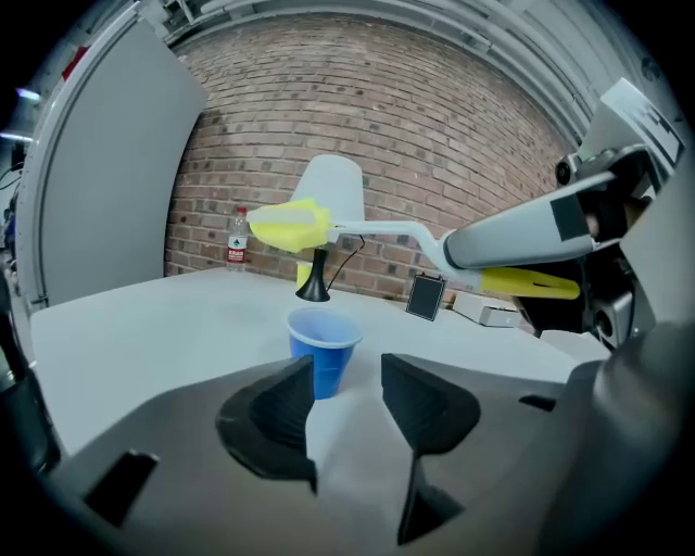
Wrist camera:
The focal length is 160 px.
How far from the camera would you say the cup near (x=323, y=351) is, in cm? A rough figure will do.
12
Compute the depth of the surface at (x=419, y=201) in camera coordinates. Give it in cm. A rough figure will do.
55
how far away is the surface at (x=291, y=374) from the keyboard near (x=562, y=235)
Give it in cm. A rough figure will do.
Not in frame
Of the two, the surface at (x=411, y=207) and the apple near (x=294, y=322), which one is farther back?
Not in the image
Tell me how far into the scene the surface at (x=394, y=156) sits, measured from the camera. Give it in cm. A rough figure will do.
52
